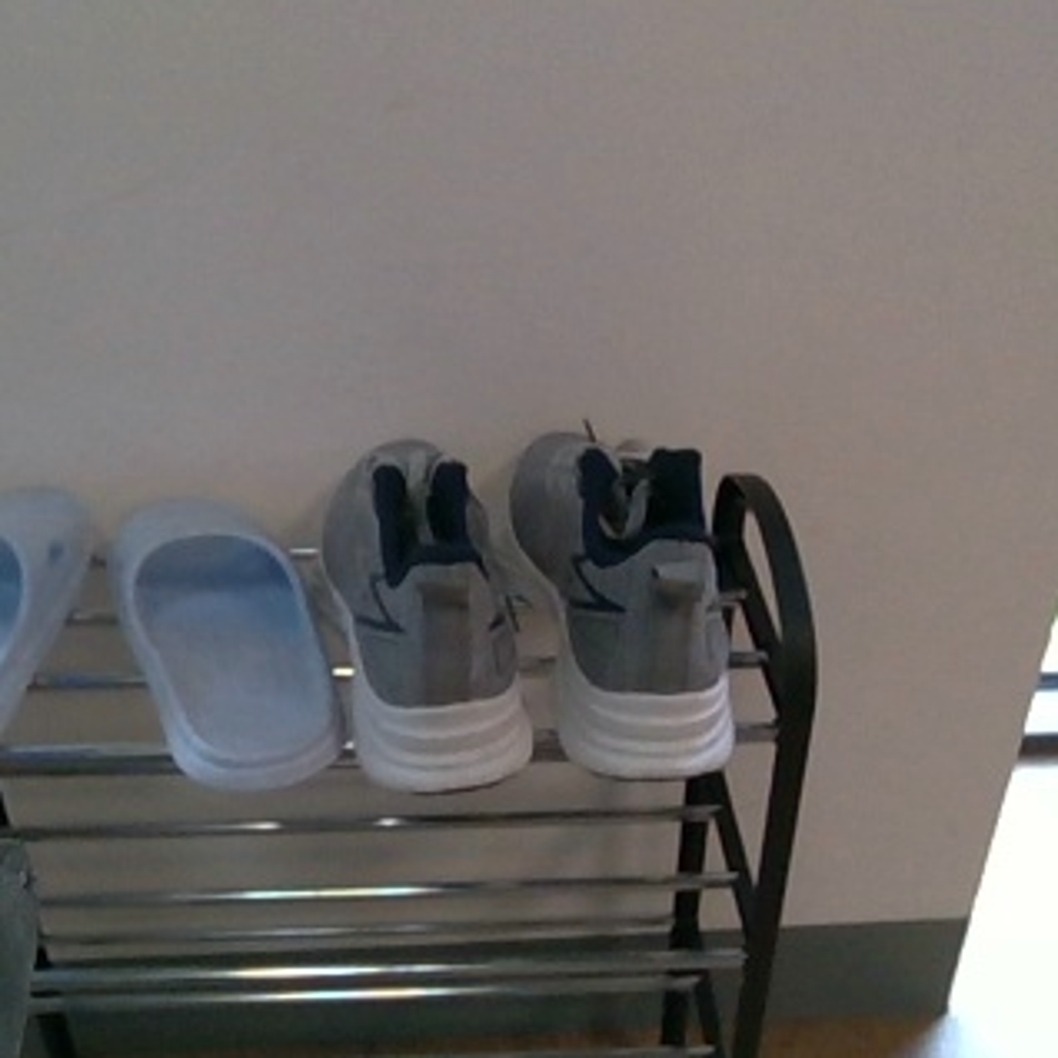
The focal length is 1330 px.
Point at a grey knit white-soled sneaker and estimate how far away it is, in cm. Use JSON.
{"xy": [437, 697], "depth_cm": 56.4}
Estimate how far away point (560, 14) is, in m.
0.569
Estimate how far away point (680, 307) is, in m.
0.641
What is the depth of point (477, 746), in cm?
57.8
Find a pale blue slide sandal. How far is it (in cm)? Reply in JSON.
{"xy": [224, 680], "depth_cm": 58.7}
